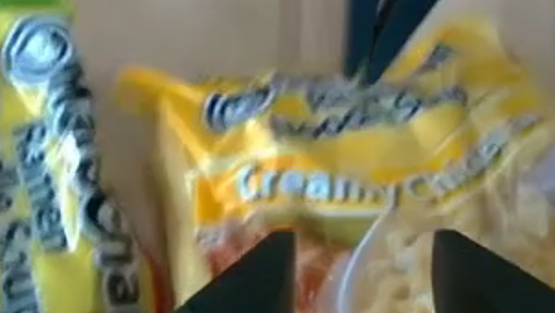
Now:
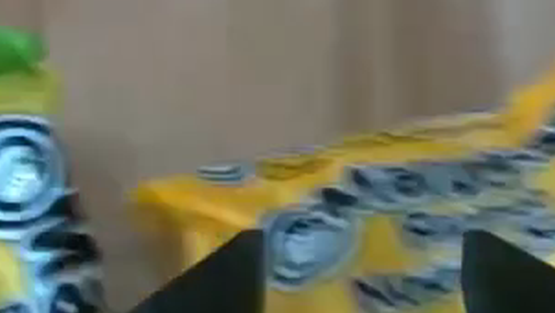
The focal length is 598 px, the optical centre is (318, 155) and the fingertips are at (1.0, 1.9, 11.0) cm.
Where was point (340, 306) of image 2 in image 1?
[257, 135]
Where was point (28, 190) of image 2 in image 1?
[48, 57]
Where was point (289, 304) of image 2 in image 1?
[223, 137]
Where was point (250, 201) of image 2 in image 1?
[204, 87]
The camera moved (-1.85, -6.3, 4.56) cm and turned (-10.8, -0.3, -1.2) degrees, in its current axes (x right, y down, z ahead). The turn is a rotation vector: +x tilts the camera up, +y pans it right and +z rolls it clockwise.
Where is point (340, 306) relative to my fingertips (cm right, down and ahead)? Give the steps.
Same point in image 1: (257, 135)
Lens distortion: small
Corrected for the turn = (257, 135) rotated by (10.8, 0.3, 1.2) degrees = (260, 19)
Parallax in y = 19 - 306 = -287 px
Pixels from centre = 19 - 155 = -136 px
Depth = (focal length · move down - pixels from centre · move ahead) / parallax = (598 · (-6.3) - (-136) · 4.56) / (-287) = (-3767.4 - (-620.16)) / (-287) = -3147.24 / (-287) = 11.0 cm
Right of the camera = (x - centre x) · depth / focal length = (340 - 318) · 11.0 / 598 = 0.4 cm
Down from the camera = (y - centre y) · depth / focal length = (306 - 155) · 11.0 / 598 = 2.8 cm
Offset = (right, down, depth) - fingertips = (0.4, 2.8, 11.0) - (1.0, 1.9, 11.0) = (-0.6, 0.9, 0.0) cm
Between the fingers? yes
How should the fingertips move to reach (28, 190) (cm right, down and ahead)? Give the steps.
Same point in image 1: (48, 57)
Lens distortion: small
Corrected for the turn = (48, 57) rotated by (10.8, 0.3, 1.2) degrees = (41, -70)
Parallax in y = -70 - 190 = -260 px
Pixels from centre = -70 - 155 = -225 px
Depth = (focal length · move down - pixels from centre · move ahead) / parallax = (598 · (-6.3) - (-225) · 4.56) / (-260) = (-3767.4 - (-1026)) / (-260) = -2741.4 / (-260) = 10.5 cm
Right of the camera = (x - centre x) · depth / focal length = (28 - 318) · 10.5 / 598 = -5.1 cm
Down from the camera = (y - centre y) · depth / focal length = (190 - 155) · 10.5 / 598 = 0.6 cm
Offset = (right, down, depth) - fingertips = (-5.1, 0.6, 10.5) - (1.0, 1.9, 11.0) = (-6.1, -1.3, -0.5) cm
Between the fingers? no
